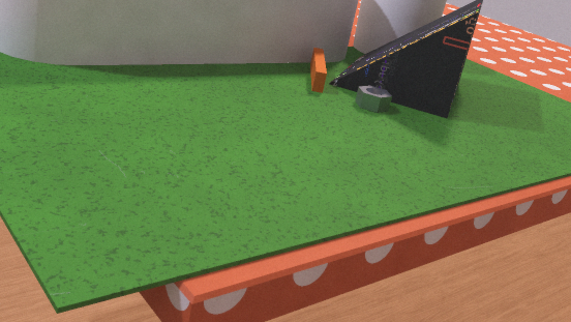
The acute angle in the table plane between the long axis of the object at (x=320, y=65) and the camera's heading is 4°.
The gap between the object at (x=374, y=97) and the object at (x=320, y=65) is 29 mm.
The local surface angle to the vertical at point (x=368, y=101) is 0°.
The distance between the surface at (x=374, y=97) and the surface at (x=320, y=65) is 64 mm.
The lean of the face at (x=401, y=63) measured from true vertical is 0°.
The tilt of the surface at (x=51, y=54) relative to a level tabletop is 90°.
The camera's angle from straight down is 66°.
